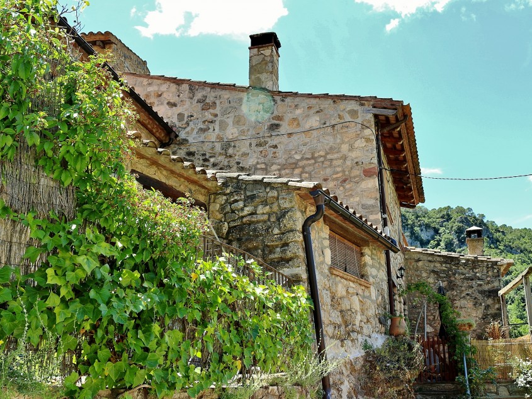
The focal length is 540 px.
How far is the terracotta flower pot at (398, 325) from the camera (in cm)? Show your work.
Opposite edges: (397, 316), (397, 336)
Physical size ≈ 32.7 cm
Apparent size = 336 - 316 = 20 px
Depth = focal length × physical size / apparent size = 540 × 32.7 / 20 = 882.9 cm
